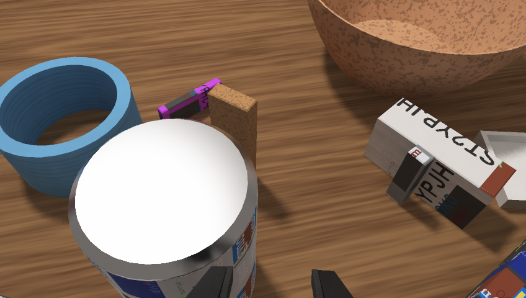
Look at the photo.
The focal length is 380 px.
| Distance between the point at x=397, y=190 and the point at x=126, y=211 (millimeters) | 190 |
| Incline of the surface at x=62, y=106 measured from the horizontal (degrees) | 90 |
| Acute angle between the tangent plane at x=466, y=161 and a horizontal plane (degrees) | 0 |
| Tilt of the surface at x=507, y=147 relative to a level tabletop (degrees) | 0 |
